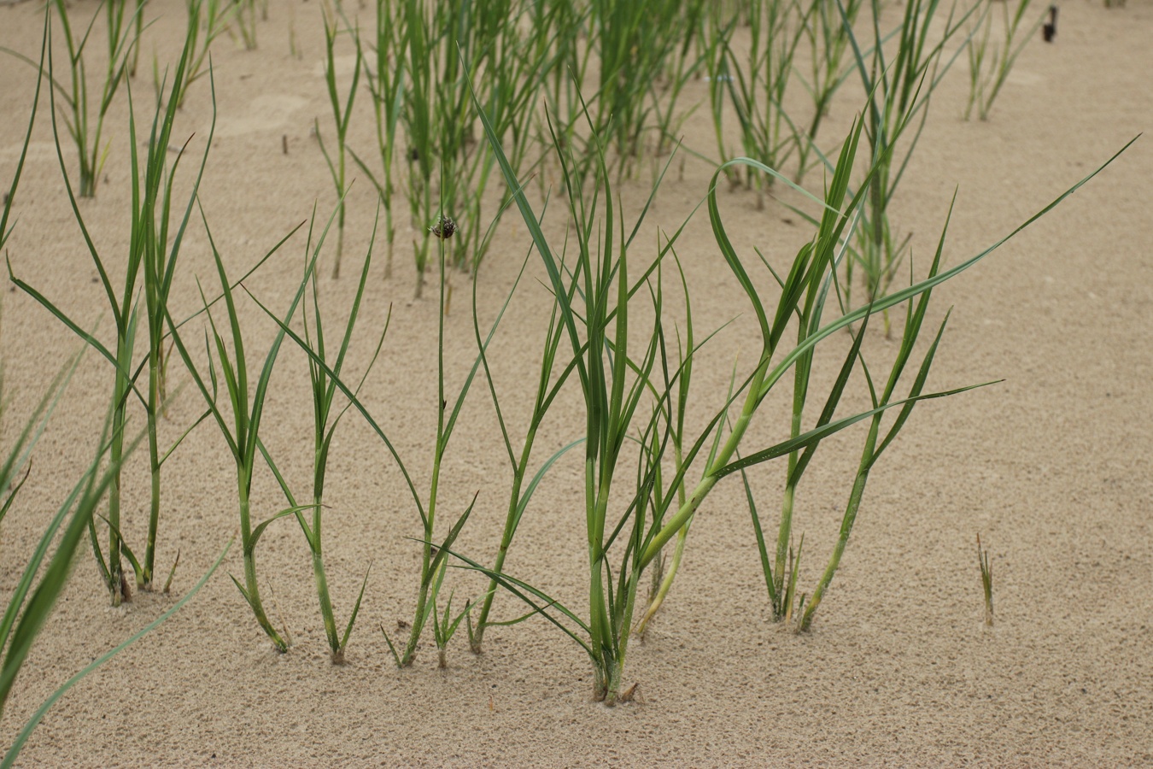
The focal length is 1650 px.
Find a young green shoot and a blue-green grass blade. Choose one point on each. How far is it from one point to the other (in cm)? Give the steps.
Young green shoot: pixel (986, 580), depth ≈ 100.4 cm
Blue-green grass blade: pixel (926, 283), depth ≈ 83.2 cm
Offset in the image plane ≈ 18.6 cm
Depth offset = 100.4 - 83.2 = 17.2 cm
Total distance = sqrt(offset in the image plane^2 + depth offset^2) = sqrt(18.6^2 + 17.2^2) = 25.3 cm
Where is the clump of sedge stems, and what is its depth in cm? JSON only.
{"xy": [124, 313], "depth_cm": 91.9}
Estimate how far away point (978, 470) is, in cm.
117.8
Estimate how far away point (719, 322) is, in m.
1.368
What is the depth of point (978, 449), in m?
1.204
